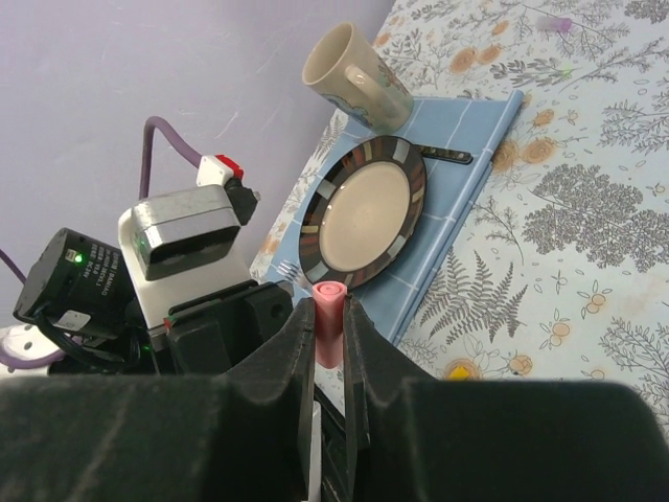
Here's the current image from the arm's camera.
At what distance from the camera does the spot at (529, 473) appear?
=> approx. 3.0 cm
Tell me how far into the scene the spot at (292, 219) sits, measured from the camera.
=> approx. 70.7 cm
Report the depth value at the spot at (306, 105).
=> approx. 74.4 cm
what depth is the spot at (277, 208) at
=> approx. 78.2 cm
